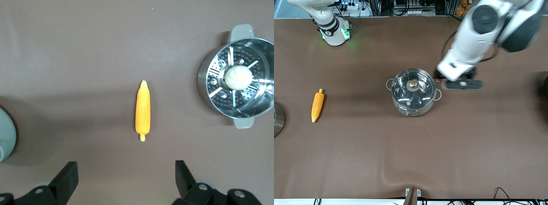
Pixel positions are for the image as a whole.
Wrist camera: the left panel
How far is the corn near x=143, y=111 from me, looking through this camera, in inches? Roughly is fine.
approx. 21 inches
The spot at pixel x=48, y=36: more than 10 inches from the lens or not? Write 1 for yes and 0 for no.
1
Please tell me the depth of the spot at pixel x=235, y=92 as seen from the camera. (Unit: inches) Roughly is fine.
approx. 22 inches
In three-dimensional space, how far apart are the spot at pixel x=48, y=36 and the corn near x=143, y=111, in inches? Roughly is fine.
approx. 15 inches
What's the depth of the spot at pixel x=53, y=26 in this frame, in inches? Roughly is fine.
approx. 21 inches
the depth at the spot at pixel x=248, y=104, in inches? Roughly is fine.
approx. 22 inches
